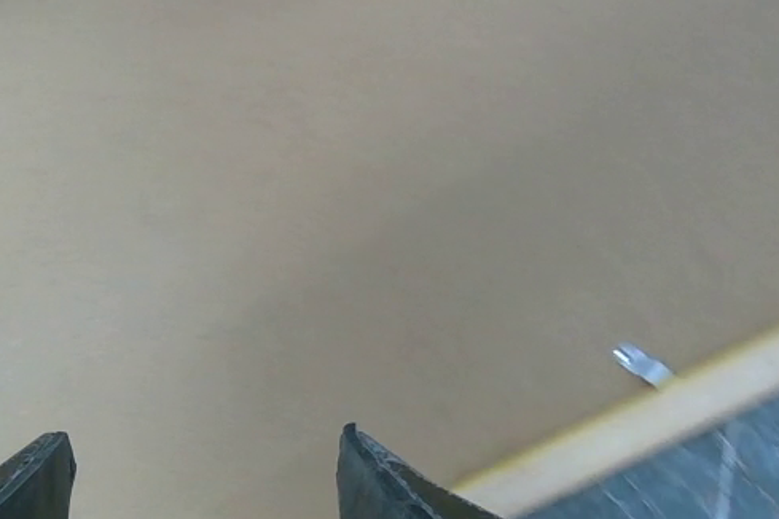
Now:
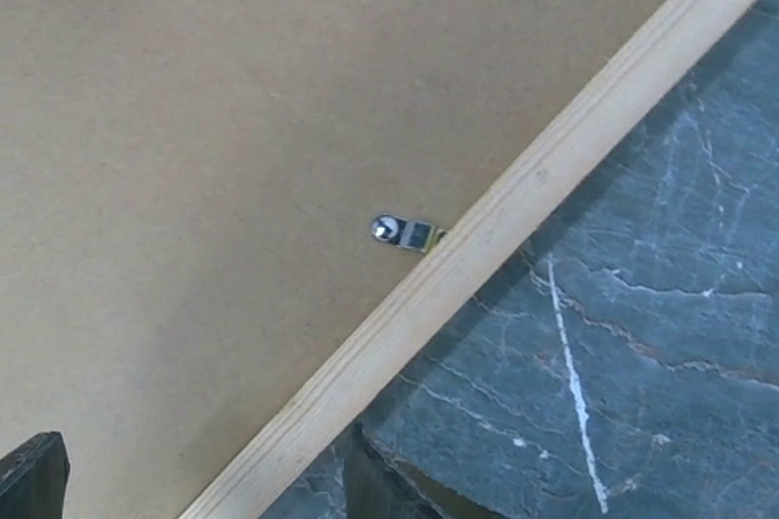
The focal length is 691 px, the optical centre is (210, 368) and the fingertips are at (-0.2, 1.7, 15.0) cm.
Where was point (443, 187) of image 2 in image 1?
[683, 341]
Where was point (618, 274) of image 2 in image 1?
out of view
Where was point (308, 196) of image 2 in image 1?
[571, 306]
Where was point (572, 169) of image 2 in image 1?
out of view
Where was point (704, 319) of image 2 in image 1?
out of view
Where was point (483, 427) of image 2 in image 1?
out of view
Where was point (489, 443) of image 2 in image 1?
out of view
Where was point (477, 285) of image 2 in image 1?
[680, 425]
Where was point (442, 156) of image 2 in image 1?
[689, 317]
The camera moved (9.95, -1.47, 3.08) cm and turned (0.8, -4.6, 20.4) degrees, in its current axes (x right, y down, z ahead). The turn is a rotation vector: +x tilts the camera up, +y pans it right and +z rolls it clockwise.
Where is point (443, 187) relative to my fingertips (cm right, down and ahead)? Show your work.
In image 1: (683, 341)
Lens distortion: small
Without the rotation = (683, 341) rotated by (-0.8, 4.6, -20.4) degrees = (726, 166)
Shift in x = 726 − 443 = 283 px
Pixels from centre = 726 − 210 = 516 px
Depth = (focal length × move right − pixels from centre × move ahead) ÷ shift = (691 × 9.95 − 516 × 3.08) ÷ 283 = (6875.45 − 1589.28) ÷ 283 = 5286.17 ÷ 283 = 18.7 cm
Right of the camera = (x − centre x) × depth ÷ focal length = (443 − 210) × 18.7 ÷ 691 = 6.3 cm
Down from the camera = (y − centre y) × depth ÷ focal length = (187 − 368) × 18.7 ÷ 691 = -4.9 cm
Offset = (right, down, depth) − fingertips = (6.3, -4.9, 18.7) − (-0.2, 1.7, 15.0) = (6.5, -6.6, 3.7) cm
Is that point where the fingertips would close? no
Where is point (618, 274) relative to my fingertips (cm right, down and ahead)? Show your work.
In image 1: out of view, so can't triangulate
Depth ≈ 18.0 cm
Right of the camera ≈ 10.8 cm
Down from the camera ≈ -2.5 cm
Offset = (right, down, depth) − fingertips = (10.8, -2.5, 18.0) − (-0.2, 1.7, 15.0) = (11.0, -4.2, 3.0) cm
Is that point where the fingertips would close? no
